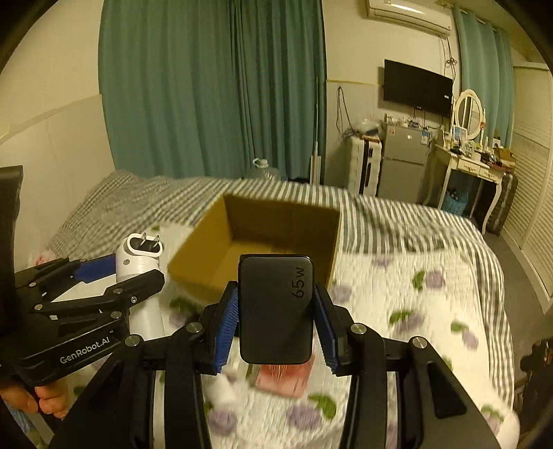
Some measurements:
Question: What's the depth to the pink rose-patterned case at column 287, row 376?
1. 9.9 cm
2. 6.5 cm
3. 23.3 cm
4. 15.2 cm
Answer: 3

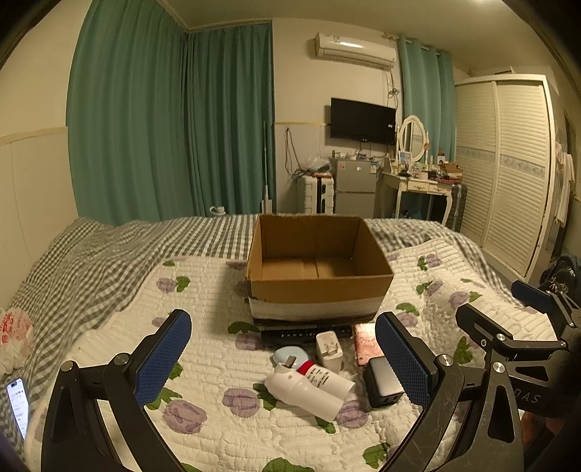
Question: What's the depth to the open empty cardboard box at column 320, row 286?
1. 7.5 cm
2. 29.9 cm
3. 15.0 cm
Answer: 2

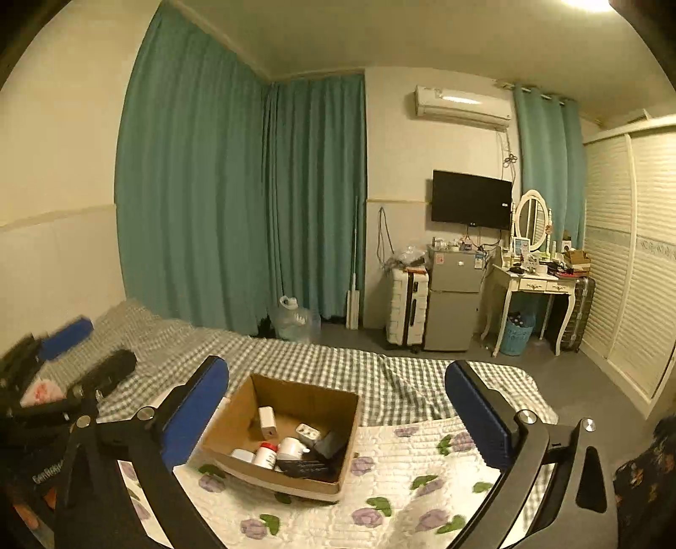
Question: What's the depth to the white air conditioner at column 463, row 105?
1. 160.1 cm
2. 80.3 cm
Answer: 1

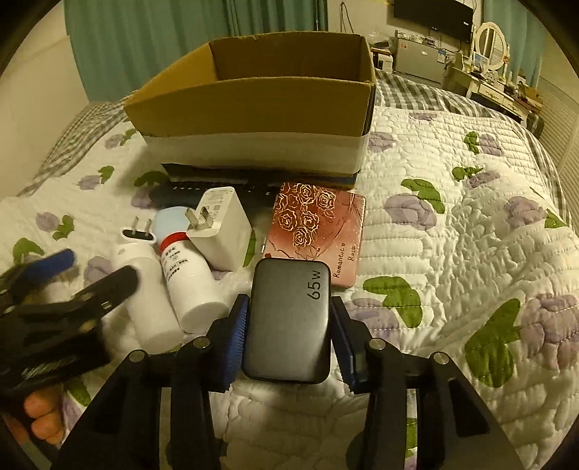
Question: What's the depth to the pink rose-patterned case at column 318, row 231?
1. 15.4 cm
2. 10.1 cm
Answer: 1

